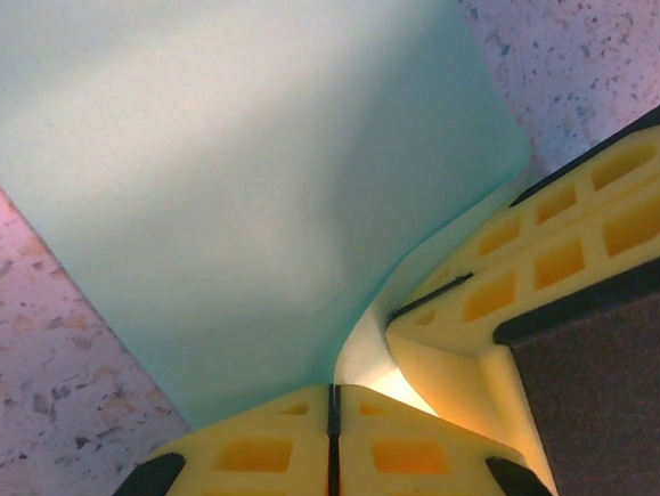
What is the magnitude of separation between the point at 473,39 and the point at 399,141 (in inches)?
1.26

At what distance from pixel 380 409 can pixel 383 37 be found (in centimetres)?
7.6

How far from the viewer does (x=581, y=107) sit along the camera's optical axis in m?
0.116

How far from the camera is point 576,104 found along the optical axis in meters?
0.115

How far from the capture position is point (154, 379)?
83 millimetres

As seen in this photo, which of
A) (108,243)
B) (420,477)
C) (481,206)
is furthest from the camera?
(481,206)

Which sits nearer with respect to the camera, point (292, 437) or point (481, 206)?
point (292, 437)

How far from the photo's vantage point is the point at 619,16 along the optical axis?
119 millimetres

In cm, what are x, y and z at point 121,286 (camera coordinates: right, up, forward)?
(-3.8, -0.7, 8.0)

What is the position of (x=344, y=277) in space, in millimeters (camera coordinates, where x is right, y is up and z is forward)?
(3, -6, 95)

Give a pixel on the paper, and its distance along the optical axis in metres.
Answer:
(226, 155), 0.085 metres

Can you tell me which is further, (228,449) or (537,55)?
(537,55)

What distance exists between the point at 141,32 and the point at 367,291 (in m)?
0.067

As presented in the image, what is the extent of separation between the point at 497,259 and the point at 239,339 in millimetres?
52

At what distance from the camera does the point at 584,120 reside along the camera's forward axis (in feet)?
0.382

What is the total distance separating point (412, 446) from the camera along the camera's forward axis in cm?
7.0

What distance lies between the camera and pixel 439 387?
8.0 centimetres

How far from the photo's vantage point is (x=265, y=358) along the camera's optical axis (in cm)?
9.0
